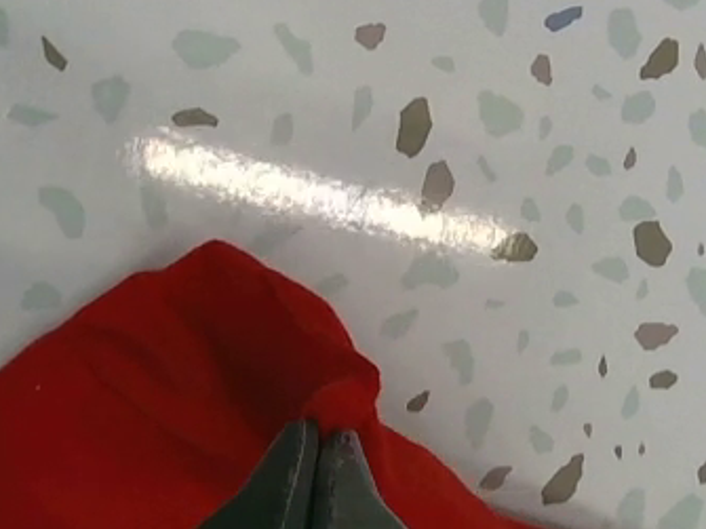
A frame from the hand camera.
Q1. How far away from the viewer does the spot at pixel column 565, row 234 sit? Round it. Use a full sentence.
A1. The distance from the camera to the spot at pixel column 565, row 234 is 12 inches.

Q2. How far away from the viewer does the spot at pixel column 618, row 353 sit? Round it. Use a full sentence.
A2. The distance from the camera to the spot at pixel column 618, row 353 is 13 inches.

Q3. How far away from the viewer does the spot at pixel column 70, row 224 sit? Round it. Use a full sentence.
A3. The distance from the camera to the spot at pixel column 70, row 224 is 10 inches.

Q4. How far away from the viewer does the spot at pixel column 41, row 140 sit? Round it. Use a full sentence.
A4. The distance from the camera to the spot at pixel column 41, row 140 is 10 inches.

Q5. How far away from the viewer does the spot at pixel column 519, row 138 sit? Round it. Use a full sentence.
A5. The distance from the camera to the spot at pixel column 519, row 138 is 12 inches.

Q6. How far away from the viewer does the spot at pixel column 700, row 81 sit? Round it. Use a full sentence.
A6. The distance from the camera to the spot at pixel column 700, row 81 is 13 inches.

